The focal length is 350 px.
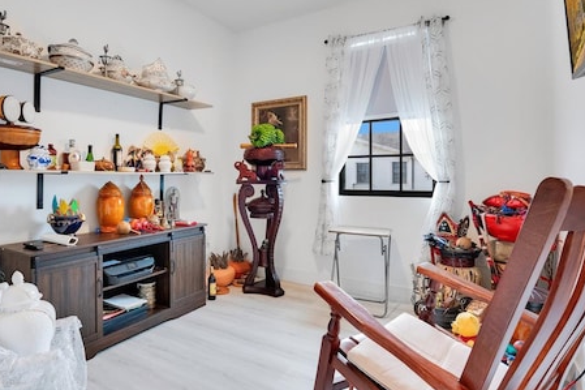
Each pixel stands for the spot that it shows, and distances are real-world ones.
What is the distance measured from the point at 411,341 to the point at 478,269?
1958mm

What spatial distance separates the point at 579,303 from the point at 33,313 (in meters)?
1.89

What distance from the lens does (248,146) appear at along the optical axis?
3358 millimetres

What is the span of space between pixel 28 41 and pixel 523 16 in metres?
3.65

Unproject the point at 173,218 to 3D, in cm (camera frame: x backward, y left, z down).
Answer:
(-327, 118, 23)

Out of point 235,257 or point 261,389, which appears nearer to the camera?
point 261,389

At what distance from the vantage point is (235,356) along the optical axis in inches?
88.6

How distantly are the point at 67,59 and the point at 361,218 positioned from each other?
113 inches

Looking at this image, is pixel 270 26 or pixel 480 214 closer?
pixel 480 214

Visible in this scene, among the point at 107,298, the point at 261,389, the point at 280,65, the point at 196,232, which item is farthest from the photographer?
the point at 280,65

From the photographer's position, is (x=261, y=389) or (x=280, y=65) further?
(x=280, y=65)

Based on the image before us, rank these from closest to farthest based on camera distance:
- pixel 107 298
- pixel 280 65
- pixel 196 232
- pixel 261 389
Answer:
pixel 261 389 < pixel 107 298 < pixel 196 232 < pixel 280 65

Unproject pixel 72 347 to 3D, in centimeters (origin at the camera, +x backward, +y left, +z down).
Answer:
(-155, 106, 73)

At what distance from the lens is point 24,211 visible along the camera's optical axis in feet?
6.91

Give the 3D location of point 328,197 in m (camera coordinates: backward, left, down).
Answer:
(-3.58, -0.34, 0.02)

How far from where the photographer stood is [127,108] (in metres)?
2.81

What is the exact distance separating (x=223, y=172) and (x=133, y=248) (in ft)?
5.63

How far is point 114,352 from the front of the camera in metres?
2.18

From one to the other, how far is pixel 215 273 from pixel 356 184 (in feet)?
5.66

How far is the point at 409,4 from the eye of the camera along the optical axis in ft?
10.9

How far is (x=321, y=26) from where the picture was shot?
3.70 meters

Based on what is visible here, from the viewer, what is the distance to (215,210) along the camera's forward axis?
3.97 metres

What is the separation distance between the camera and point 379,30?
11.2 ft
